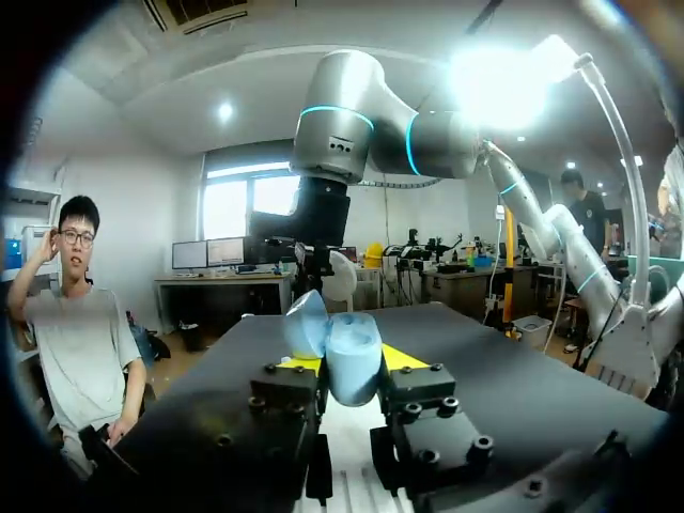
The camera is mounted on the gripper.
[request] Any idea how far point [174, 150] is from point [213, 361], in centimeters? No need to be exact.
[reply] Around 330 centimeters, point to point.
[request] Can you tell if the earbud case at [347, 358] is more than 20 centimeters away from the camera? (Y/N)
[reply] N
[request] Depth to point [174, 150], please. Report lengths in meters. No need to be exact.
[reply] Point [174, 150] sits about 2.10 meters away.
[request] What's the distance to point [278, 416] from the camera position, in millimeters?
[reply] 62 millimeters, roughly.
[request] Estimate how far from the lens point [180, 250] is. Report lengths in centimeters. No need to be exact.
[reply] Estimated at 217 centimeters.
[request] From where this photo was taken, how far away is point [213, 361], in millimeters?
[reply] Somewhere near 357 millimeters.
